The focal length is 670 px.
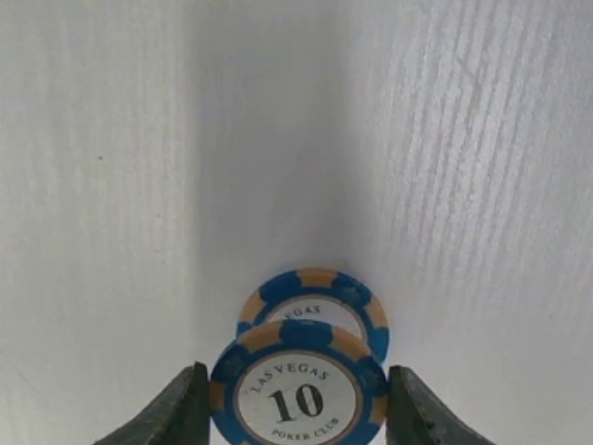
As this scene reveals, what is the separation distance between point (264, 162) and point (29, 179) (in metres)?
0.055

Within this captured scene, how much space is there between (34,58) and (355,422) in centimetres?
10.5

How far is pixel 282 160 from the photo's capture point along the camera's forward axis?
0.511 ft

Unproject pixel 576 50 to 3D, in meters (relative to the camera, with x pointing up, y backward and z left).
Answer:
(0.037, -0.146, -0.061)

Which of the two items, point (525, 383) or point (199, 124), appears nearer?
point (199, 124)

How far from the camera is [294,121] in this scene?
0.152 m

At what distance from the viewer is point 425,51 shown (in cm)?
14.7

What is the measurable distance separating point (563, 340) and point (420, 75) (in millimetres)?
81

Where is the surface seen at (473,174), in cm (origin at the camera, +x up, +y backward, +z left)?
(1.1, -15.6, -4.1)

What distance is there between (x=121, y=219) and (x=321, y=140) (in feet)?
0.169

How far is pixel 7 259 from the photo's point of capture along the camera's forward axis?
16.5cm

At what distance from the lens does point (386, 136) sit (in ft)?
0.503

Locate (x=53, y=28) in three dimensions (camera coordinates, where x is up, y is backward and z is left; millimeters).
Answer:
(41, -146, 51)

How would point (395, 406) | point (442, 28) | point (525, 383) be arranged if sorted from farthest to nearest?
point (525, 383) → point (442, 28) → point (395, 406)

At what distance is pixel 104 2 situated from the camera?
0.472ft

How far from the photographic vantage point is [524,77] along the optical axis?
0.148m

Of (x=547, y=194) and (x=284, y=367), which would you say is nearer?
(x=284, y=367)

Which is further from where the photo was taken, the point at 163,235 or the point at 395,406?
the point at 163,235

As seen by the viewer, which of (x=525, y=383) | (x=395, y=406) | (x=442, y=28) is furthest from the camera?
(x=525, y=383)

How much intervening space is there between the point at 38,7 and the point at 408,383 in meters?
0.108

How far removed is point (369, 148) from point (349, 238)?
23mm

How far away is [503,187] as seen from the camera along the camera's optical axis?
0.158m

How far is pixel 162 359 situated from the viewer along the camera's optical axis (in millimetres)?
176
